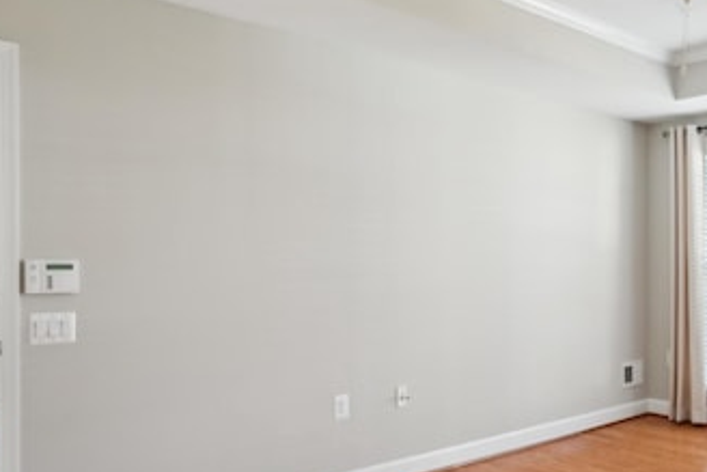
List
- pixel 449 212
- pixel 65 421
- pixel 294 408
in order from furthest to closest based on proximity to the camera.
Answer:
pixel 449 212
pixel 294 408
pixel 65 421

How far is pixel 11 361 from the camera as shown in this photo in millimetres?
3062

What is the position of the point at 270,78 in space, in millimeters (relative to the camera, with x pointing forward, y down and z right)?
(3770, -803, -403)

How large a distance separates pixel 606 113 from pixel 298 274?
118 inches

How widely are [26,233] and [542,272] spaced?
3258mm

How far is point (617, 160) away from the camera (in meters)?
5.50

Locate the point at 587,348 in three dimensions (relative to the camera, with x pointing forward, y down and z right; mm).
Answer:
(5222, 876, 1826)

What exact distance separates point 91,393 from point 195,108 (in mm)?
1379

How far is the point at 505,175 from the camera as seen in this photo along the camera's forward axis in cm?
475

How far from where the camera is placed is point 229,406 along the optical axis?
3.57 metres

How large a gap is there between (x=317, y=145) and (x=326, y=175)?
0.55 ft

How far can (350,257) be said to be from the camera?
13.1 ft

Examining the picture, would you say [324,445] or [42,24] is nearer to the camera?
[42,24]

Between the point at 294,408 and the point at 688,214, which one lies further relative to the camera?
the point at 688,214

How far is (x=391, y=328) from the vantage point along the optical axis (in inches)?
163

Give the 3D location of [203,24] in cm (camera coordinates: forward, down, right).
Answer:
(359, -101, -69)

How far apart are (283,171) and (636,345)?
3502 mm

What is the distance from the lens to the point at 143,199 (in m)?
3.39

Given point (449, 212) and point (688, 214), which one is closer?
point (449, 212)

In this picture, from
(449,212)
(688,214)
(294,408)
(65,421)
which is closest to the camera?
(65,421)

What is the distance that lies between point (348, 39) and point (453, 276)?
5.15 feet

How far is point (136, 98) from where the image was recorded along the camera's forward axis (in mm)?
3391

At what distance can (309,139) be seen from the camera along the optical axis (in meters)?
3.89
